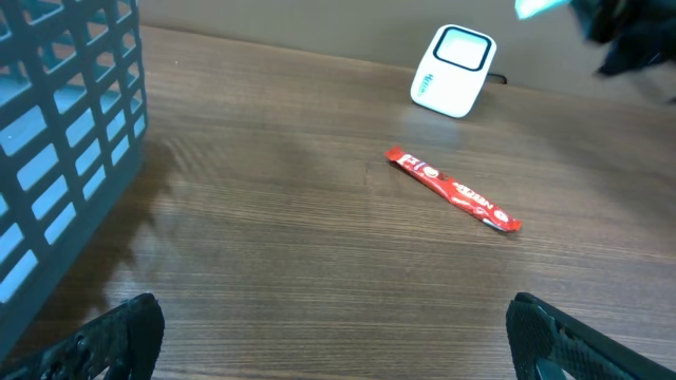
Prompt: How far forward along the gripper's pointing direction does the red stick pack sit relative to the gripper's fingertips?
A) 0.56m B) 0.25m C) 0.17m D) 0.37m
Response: B

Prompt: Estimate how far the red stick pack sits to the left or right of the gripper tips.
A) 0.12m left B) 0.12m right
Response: B

